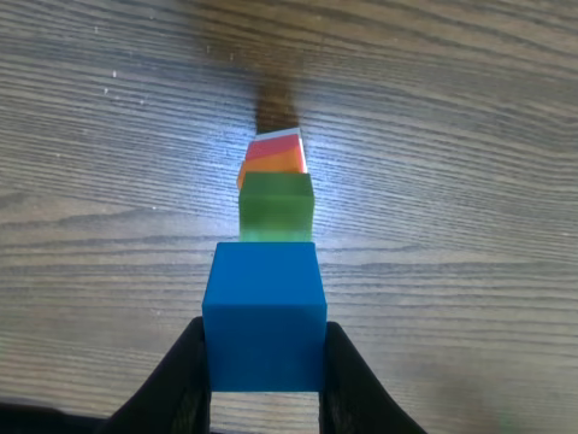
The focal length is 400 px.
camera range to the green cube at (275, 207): 12 centimetres
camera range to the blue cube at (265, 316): 8 centimetres
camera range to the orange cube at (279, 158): 18 centimetres
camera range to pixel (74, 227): 25 centimetres
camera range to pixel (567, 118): 23 centimetres
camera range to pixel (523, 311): 28 centimetres
